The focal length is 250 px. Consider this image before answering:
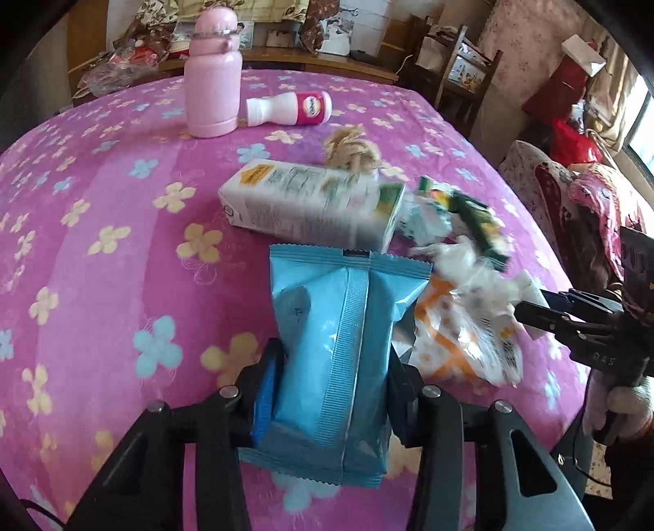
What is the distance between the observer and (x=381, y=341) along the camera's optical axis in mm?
100

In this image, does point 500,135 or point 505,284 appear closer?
point 505,284

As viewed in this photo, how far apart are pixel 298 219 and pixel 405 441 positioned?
0.13 meters

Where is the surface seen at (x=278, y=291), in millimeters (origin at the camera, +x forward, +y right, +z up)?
(120, -23, -5)

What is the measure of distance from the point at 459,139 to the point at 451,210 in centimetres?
38.5

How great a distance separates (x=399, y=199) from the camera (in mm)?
147

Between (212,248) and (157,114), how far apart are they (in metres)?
0.33

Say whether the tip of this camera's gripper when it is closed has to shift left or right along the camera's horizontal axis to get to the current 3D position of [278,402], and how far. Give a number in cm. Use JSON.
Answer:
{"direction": "left", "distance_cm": 1.8}

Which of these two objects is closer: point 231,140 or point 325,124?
point 231,140

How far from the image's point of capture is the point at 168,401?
0.364ft

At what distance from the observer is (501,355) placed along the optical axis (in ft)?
0.47

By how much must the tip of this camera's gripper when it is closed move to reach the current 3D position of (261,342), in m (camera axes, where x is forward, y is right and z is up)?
(0.014, -0.039, -0.002)

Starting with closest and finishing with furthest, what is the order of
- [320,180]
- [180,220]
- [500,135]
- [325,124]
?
[320,180], [180,220], [325,124], [500,135]

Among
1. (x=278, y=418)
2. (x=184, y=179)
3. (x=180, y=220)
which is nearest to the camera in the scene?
(x=278, y=418)

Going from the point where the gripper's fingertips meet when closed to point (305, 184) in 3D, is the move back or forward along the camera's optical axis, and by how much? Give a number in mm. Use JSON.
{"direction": "forward", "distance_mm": 20}

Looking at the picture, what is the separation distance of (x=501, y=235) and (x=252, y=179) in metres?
0.22

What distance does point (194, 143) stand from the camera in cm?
23.6

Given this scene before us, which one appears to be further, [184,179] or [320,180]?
[184,179]

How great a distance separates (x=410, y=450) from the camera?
0.410 feet

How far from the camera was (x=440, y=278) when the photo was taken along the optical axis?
166 mm

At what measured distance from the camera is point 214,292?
153 millimetres

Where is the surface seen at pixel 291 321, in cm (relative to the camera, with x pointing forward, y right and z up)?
(11.1, -1.6, -1.8)

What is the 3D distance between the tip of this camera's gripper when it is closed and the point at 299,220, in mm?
77

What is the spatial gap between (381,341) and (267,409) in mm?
52

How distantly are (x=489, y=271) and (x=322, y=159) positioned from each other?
205 millimetres

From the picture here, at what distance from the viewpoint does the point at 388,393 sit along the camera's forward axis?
0.285 feet

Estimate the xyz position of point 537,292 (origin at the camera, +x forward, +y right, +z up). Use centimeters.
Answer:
(15.3, 17.5, -0.9)
